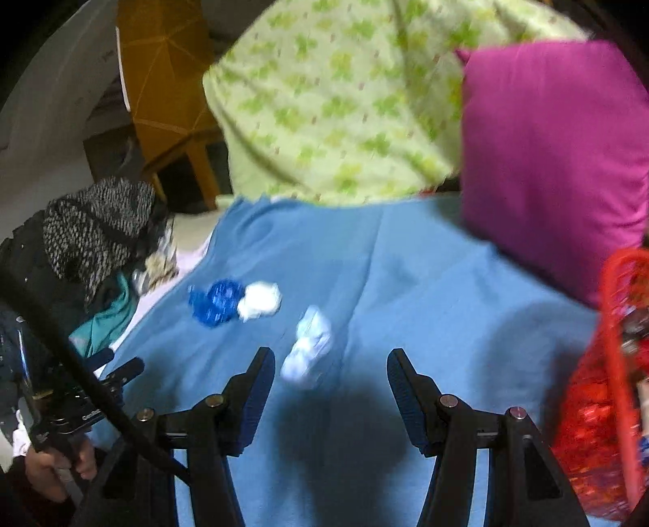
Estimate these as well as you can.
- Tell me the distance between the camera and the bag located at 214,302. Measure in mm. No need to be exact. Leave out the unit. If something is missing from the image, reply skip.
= 369
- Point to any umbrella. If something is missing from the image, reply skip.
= skip
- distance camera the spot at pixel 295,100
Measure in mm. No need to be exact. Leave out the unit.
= 781
